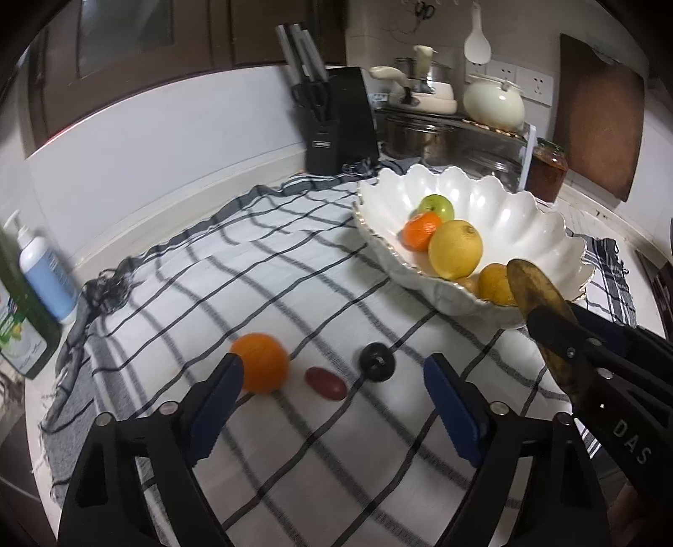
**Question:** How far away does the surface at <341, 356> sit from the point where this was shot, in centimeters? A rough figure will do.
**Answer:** 20 centimeters

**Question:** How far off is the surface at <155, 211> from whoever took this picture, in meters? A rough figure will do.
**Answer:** 0.34 meters

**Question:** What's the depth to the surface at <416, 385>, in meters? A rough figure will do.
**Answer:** 0.18 meters

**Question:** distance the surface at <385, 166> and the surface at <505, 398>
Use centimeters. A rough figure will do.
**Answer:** 46 centimeters

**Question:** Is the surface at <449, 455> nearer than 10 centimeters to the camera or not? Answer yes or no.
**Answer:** no

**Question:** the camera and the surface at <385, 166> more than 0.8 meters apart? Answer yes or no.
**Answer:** no

